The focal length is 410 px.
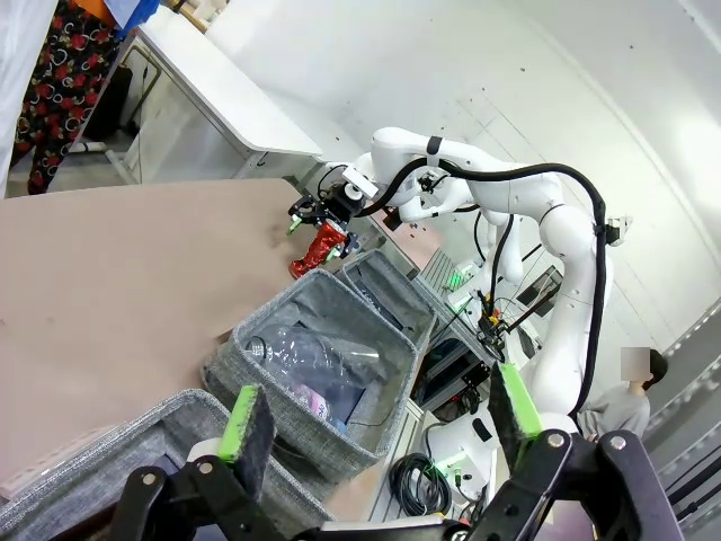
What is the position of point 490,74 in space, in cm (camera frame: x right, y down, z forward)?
(103.6, -162.8, 290.3)

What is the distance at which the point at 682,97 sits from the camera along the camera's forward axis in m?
2.29

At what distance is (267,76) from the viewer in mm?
2045

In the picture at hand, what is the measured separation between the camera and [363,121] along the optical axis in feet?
10.85

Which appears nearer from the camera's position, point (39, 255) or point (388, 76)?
point (39, 255)

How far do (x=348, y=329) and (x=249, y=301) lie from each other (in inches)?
6.75

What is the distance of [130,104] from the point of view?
2.03 metres

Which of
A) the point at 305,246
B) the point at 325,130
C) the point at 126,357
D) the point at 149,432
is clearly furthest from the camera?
the point at 325,130

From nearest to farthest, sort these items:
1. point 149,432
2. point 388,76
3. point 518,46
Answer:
point 149,432, point 518,46, point 388,76

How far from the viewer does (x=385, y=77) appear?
3.14 m

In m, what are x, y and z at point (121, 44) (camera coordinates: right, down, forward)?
(-0.836, -0.808, 1.077)

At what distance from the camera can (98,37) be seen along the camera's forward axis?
3.057 ft

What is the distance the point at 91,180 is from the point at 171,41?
2.903ft

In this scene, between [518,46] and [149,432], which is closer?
[149,432]

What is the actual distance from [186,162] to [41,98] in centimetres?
108.9

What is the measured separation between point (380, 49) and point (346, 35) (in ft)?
1.96

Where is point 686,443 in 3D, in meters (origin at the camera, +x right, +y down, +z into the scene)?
(2.412, 1.233, 2.151)

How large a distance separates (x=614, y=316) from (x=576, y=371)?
2.92 meters

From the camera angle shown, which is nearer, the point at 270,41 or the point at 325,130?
the point at 270,41

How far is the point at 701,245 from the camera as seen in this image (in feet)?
8.79

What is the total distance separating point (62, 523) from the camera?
0.708 ft

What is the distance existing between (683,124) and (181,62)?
3440 millimetres

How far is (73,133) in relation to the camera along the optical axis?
1.14 meters
